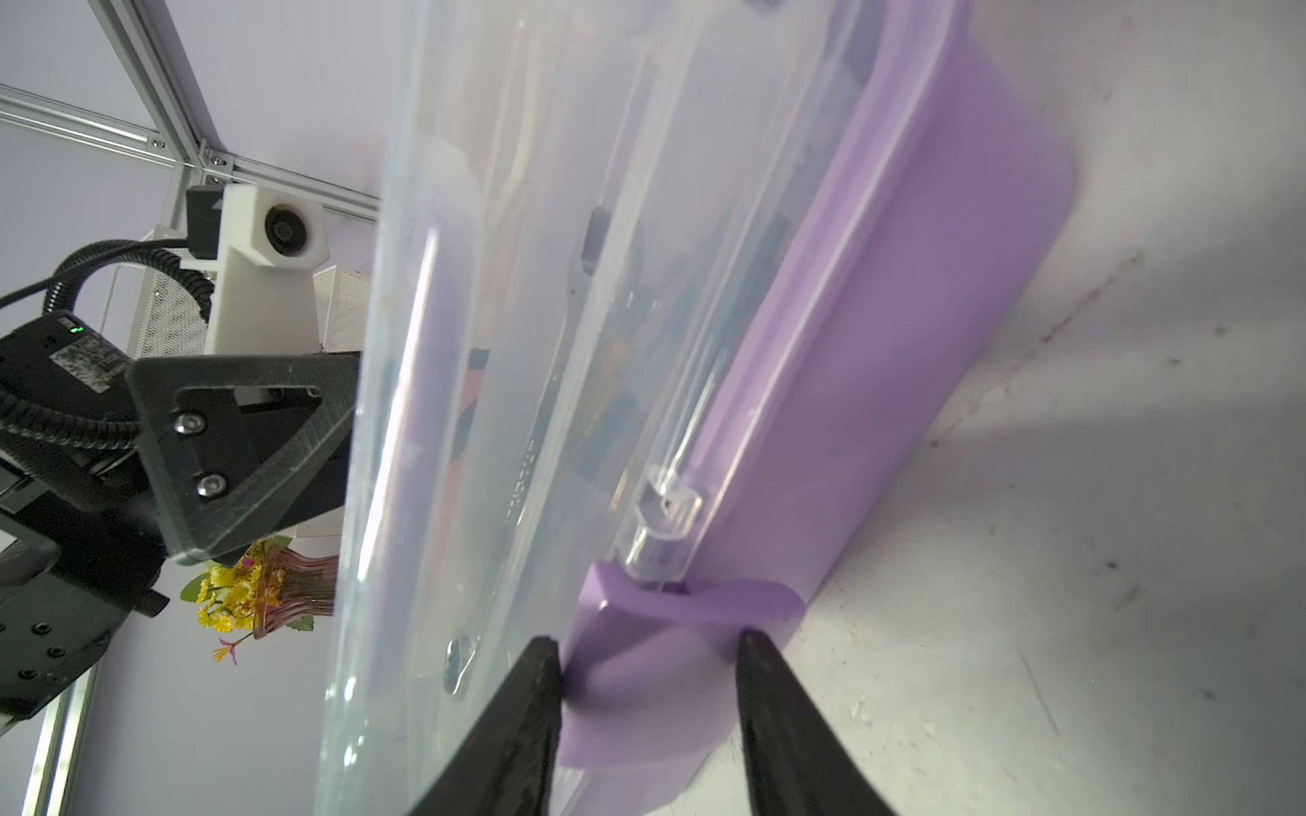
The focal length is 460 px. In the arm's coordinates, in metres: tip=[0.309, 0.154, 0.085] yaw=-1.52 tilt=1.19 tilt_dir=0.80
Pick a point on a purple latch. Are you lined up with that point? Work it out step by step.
Purple latch: pixel (650, 678)
Going straight down, the gripper lands at: (648, 663)
Offset right in the picture ≈ 0.003 m
Offset up in the picture ≈ -0.002 m
Picture right, in the arm's axes = (cos(yaw), sin(yaw)) = (cos(-1.52), sin(-1.52)) = (0.051, -0.999)
Picture up, in the arm's axes = (-sin(yaw), cos(yaw)) = (0.999, 0.051)
Move = offset right × picture right + offset up × picture up = 0.003 × (0.051, -0.999) + (-0.002) × (0.999, 0.051) = (-0.002, -0.003) m
Goal = tip + move = (0.309, 0.154) + (-0.002, -0.003) = (0.307, 0.151) m
Distance to move = √((-0.002)² + (-0.003)²) = 0.004 m
Lined up (within 0.02 m)? 0.004 < 0.02, so yes
